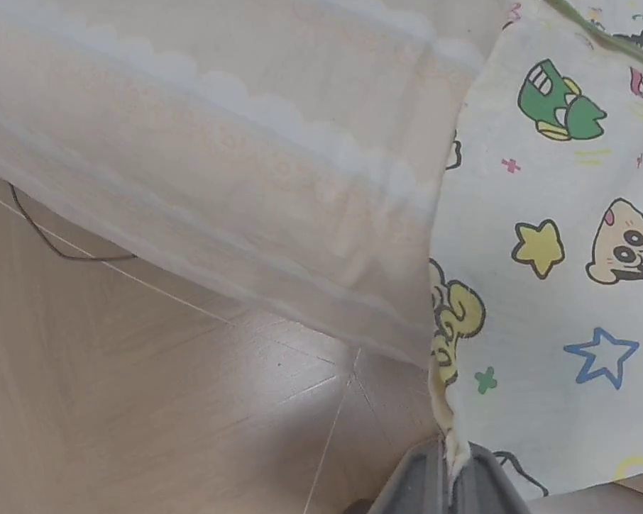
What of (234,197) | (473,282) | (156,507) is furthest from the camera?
(156,507)

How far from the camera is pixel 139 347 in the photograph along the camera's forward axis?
56.8 cm

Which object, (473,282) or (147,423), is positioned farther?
(147,423)

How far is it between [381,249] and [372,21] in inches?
4.57

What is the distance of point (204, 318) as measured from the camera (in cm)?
57.3

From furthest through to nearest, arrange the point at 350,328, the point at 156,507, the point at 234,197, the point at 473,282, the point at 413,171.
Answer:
the point at 156,507
the point at 350,328
the point at 234,197
the point at 413,171
the point at 473,282

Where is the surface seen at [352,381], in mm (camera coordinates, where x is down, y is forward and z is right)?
(185, 543, 40)

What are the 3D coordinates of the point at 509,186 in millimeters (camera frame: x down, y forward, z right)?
(-30, 138, 76)

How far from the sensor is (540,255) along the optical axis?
131mm

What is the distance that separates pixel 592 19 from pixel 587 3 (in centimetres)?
1.8

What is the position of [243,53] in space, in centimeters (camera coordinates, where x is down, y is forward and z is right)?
(-9.5, 16.8, -4.2)

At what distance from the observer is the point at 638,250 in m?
0.127

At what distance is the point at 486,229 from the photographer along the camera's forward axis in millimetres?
136

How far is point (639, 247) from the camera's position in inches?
5.00

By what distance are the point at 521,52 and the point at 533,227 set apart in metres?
0.103

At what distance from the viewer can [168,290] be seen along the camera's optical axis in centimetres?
58.8

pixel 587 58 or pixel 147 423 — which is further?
pixel 147 423

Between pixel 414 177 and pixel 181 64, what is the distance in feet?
0.416

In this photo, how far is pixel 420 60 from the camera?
16.2 cm

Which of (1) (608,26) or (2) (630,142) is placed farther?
(1) (608,26)

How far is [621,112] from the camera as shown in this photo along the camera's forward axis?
0.145 meters

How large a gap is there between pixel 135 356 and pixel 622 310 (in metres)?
0.623

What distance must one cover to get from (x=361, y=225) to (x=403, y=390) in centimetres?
44.9
